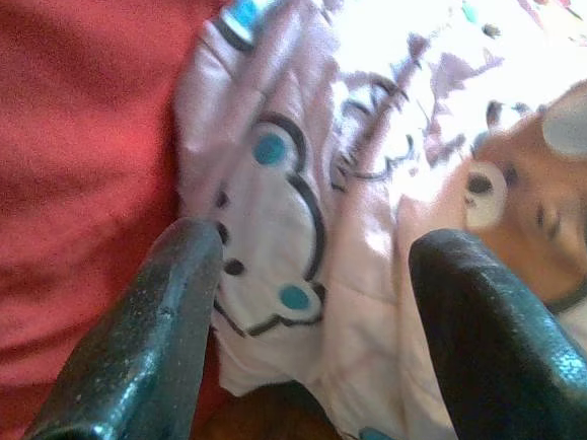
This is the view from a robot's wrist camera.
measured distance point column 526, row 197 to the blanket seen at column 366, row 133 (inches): 4.8
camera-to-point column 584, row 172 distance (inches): 9.2
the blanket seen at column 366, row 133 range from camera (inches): 12.6
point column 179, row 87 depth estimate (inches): 12.2
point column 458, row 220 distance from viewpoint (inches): 11.3
